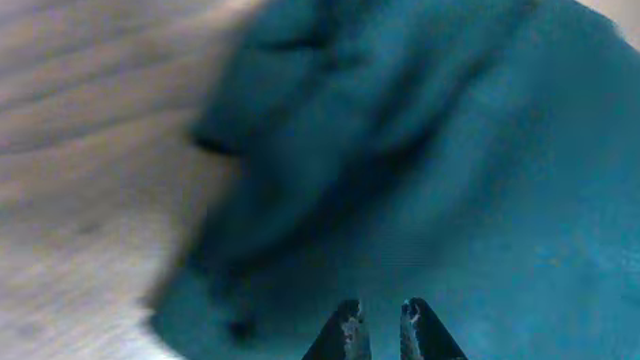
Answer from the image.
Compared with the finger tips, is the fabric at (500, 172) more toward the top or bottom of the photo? top
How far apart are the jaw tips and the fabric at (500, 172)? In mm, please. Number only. 102
